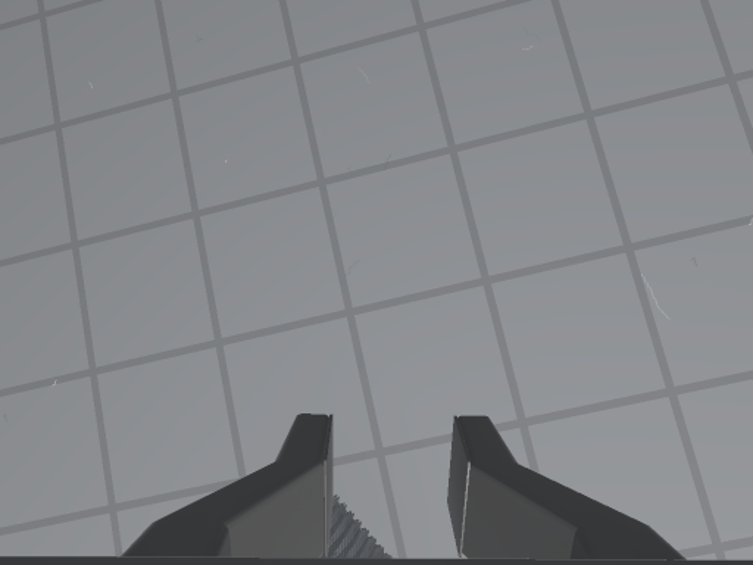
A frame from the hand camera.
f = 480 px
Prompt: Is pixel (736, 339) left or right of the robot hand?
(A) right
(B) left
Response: A

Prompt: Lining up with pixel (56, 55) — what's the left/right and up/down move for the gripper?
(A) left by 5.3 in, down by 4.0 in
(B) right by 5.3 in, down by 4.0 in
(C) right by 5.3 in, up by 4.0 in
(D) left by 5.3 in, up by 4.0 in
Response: D

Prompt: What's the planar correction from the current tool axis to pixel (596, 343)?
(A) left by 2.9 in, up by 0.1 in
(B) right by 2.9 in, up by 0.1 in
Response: B

